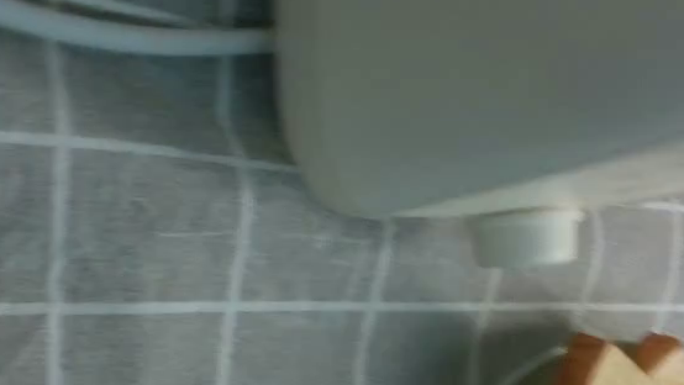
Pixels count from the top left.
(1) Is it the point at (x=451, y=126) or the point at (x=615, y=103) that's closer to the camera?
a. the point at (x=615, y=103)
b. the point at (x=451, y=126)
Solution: a. the point at (x=615, y=103)
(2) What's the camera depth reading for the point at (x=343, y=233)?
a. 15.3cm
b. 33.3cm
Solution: b. 33.3cm
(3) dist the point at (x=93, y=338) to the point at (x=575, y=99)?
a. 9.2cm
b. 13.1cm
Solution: b. 13.1cm
